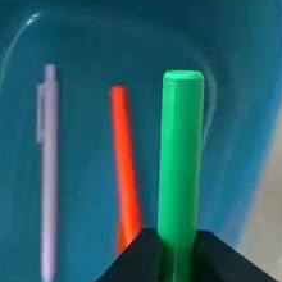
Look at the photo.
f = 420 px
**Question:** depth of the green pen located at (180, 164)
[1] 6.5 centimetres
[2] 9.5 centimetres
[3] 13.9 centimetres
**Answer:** [2] 9.5 centimetres

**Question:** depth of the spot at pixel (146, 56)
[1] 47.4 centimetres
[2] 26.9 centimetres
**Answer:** [2] 26.9 centimetres

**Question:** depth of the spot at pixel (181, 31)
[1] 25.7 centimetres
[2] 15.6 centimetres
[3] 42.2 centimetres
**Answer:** [1] 25.7 centimetres

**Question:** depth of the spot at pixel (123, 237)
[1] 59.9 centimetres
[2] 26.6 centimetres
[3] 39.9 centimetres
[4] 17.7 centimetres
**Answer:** [2] 26.6 centimetres

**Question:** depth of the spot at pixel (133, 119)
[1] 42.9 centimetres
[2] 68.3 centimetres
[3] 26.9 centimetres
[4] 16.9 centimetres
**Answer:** [3] 26.9 centimetres

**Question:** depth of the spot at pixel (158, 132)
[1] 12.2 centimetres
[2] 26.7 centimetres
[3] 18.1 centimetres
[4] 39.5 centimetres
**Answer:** [2] 26.7 centimetres

